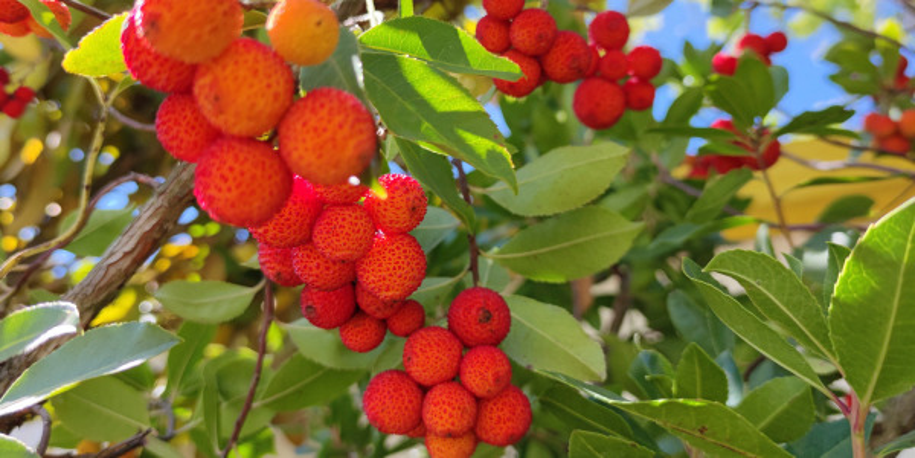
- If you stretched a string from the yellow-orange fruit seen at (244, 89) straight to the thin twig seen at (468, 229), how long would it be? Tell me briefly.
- Estimated: 0.11 metres.
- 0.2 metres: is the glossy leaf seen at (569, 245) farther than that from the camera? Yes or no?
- yes
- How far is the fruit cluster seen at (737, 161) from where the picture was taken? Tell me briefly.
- 0.54 metres.
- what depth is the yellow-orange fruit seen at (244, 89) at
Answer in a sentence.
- The depth is 0.26 metres.
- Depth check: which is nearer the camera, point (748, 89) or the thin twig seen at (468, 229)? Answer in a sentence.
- The thin twig seen at (468, 229) is closest.
